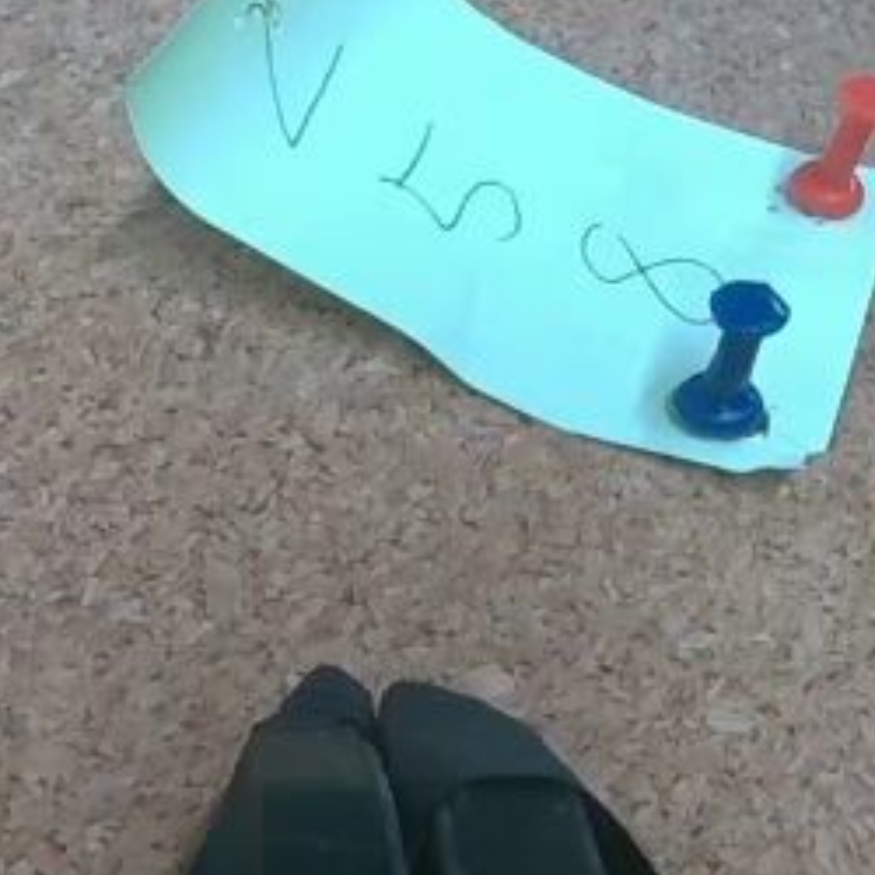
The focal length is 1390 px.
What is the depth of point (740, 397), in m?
0.13
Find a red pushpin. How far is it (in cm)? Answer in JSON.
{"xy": [827, 187], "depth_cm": 14.6}
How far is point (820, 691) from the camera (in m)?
0.11
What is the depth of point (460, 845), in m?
0.07
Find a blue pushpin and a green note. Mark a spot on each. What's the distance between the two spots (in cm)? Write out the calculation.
Blue pushpin: pixel (719, 404), depth ≈ 12.7 cm
Green note: pixel (537, 222), depth ≈ 14.4 cm
Offset in the image plane ≈ 2.5 cm
Depth offset = 14.4 − 12.7 = 1.7 cm
Straight-line distance = √(offset in the image plane² + depth offset²) = √(2.5² + 1.7²) = 3.0 cm
